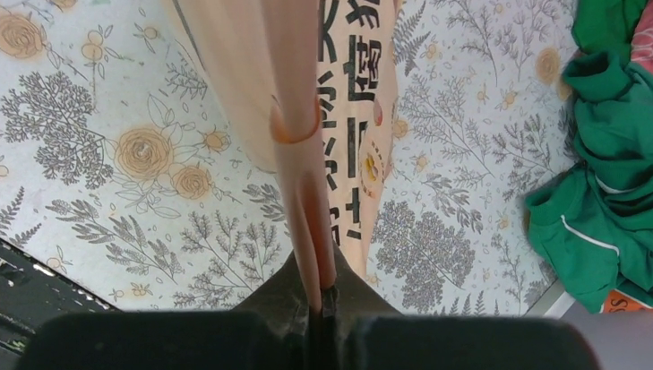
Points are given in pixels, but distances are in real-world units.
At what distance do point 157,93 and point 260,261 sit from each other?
16.2cm

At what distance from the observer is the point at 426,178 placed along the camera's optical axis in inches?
15.90

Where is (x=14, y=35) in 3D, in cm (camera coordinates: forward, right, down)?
(25.1, -20.5, -9.8)

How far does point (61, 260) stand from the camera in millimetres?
281

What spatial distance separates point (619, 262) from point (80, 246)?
0.590 metres

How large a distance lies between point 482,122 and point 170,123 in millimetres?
314

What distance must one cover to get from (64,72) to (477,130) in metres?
0.378

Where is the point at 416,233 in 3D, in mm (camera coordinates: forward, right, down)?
(410, 94, 51)

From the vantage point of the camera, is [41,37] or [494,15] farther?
[494,15]

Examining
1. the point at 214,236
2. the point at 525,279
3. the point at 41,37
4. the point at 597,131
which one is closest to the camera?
the point at 41,37

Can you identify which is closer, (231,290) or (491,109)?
(231,290)

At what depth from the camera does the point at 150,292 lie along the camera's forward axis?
0.310 meters

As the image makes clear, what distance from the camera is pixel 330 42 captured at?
0.161 m

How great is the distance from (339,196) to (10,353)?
28.2 centimetres

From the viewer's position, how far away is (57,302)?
0.930 ft

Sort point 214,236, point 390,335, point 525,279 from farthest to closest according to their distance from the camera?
point 525,279, point 214,236, point 390,335

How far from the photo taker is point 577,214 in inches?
18.14

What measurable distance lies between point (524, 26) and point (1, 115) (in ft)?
1.573

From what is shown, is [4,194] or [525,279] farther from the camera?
[525,279]

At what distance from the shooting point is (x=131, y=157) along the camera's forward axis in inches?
11.40

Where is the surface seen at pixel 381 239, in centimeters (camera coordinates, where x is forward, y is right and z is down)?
(39.4, 5.5, 5.6)

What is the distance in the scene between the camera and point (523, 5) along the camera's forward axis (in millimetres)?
418

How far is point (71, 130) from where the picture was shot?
0.271 metres
